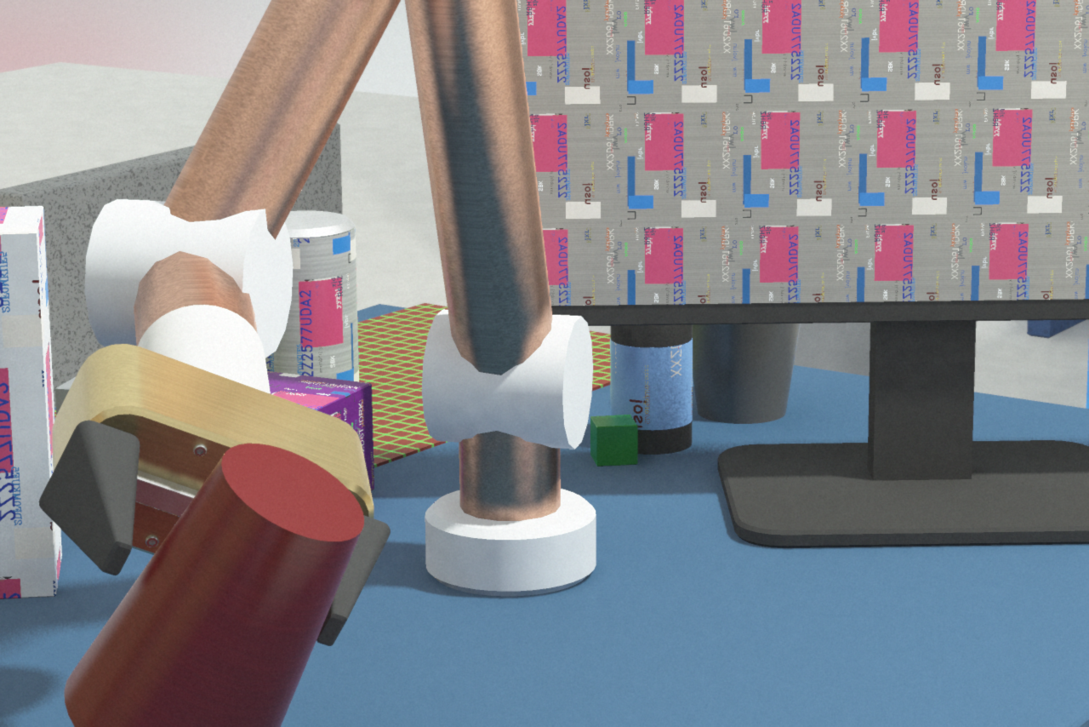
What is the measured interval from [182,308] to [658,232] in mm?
419

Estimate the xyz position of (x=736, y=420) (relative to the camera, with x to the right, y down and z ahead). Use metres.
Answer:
(0.117, 0.035, 1.737)

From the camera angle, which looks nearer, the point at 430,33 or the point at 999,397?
the point at 430,33

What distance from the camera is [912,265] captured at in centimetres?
154.3

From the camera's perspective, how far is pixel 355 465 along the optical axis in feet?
3.67

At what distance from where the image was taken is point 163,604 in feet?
3.32

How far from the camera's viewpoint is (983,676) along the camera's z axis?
131.2cm

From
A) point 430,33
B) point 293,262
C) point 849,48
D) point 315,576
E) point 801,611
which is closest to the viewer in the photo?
point 315,576

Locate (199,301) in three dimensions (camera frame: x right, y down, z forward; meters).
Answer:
(-0.144, -0.026, 1.186)

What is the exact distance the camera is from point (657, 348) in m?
1.66

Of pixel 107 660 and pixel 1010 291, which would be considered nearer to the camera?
pixel 107 660

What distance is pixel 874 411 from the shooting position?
5.167 feet

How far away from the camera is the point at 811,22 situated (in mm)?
1510

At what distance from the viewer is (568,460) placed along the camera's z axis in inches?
65.52

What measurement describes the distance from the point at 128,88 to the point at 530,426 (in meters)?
6.16

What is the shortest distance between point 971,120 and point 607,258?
0.21m

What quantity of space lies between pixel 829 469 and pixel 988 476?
89mm

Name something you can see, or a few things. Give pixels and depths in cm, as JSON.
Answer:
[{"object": "bottle", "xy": [653, 384], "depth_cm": 166.3}]
